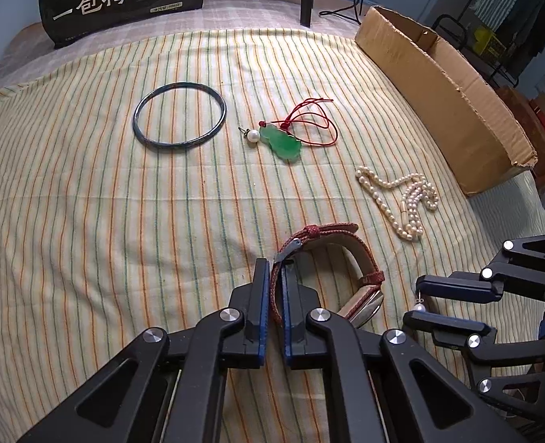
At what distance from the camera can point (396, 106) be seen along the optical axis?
0.679ft

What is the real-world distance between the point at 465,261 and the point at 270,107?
8.01 inches

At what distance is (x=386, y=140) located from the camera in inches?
7.24

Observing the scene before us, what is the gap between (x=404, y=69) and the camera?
19.7 centimetres

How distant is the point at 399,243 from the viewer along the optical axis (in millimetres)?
149

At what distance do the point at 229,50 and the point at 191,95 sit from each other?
76 mm

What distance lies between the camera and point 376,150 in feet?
0.574

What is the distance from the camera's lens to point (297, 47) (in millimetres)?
216

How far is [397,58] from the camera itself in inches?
7.81

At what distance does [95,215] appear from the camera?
11.6 cm

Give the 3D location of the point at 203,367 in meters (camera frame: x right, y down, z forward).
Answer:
(-0.019, 0.041, 0.058)

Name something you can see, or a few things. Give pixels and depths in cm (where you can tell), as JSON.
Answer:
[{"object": "dark bangle", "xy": [179, 121]}, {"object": "red-strapped watch", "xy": [335, 267], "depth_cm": 13.5}, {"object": "pearl necklace", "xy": [403, 200]}]

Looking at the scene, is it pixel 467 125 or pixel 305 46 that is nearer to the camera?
pixel 467 125

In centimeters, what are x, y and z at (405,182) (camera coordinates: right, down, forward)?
(10.5, -2.9, 17.2)

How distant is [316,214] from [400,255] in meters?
0.064

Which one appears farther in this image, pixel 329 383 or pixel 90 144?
pixel 90 144

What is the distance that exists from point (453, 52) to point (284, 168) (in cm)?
37.2

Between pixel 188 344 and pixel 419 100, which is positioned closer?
pixel 188 344
